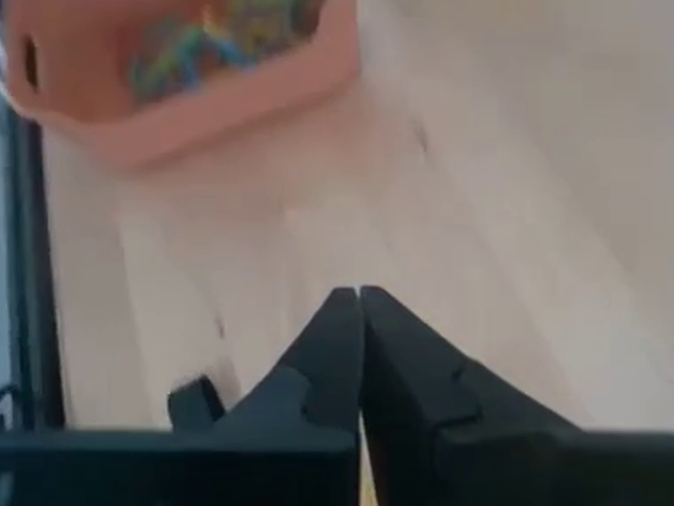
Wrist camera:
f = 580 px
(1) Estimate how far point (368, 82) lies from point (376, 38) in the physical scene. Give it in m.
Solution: 0.036
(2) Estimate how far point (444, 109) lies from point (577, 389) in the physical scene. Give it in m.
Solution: 0.165
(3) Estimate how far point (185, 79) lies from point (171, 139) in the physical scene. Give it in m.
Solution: 0.043
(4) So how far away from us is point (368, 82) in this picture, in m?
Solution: 0.352
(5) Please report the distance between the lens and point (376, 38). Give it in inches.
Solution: 14.4
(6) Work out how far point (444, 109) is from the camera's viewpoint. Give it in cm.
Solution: 33.2
